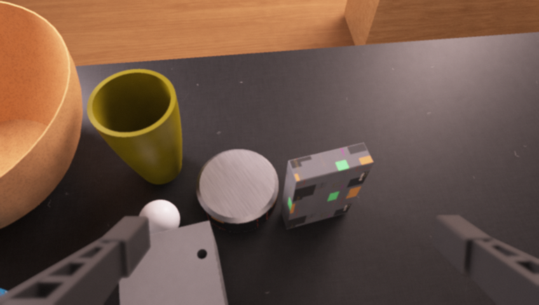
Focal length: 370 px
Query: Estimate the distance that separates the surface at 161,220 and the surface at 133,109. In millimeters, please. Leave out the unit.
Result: 117
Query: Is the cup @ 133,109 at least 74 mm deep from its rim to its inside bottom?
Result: yes
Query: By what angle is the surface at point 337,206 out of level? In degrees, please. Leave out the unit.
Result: 90
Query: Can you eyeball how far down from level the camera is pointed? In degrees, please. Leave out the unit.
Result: 59
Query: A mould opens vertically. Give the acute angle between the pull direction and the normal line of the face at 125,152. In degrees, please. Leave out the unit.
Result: 85
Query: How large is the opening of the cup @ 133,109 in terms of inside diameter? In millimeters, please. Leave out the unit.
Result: 67
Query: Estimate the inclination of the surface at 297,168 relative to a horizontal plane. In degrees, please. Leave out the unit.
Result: 0
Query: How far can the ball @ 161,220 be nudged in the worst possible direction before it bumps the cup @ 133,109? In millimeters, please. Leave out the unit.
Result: 26
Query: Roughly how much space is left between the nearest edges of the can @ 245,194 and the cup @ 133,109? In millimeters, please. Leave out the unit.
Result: 26
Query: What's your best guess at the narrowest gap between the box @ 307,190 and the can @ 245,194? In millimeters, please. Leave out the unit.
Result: 7
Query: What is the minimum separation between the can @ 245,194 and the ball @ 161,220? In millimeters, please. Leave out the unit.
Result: 23
